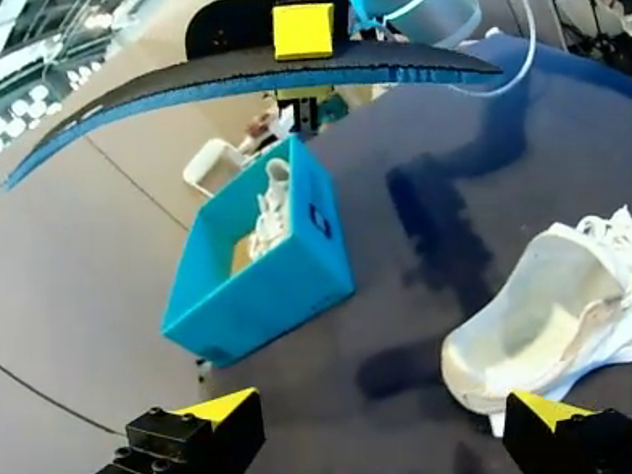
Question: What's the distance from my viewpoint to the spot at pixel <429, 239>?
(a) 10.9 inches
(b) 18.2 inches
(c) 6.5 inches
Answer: b

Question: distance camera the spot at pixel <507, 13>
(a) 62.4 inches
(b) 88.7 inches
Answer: a

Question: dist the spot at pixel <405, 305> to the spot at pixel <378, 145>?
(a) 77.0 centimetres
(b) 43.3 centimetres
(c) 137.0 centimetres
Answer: b

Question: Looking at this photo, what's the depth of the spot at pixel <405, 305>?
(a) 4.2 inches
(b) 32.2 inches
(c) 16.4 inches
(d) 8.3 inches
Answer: c

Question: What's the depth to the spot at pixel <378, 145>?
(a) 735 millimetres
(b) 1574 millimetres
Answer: a

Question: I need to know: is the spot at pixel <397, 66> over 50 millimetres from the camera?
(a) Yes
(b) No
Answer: a

